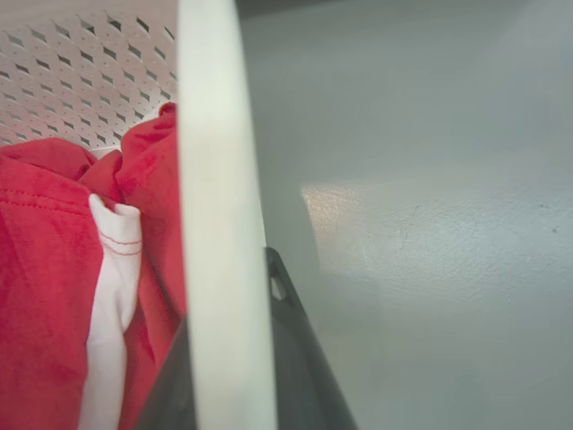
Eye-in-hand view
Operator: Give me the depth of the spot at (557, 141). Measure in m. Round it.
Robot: 0.18 metres
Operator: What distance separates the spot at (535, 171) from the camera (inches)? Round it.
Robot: 7 inches
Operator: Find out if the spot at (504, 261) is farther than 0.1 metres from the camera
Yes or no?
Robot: yes
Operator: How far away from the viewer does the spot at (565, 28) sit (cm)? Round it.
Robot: 19 centimetres
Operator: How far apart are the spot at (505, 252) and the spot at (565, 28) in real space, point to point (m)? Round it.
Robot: 0.12 metres
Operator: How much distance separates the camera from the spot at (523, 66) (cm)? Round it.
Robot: 19 centimetres
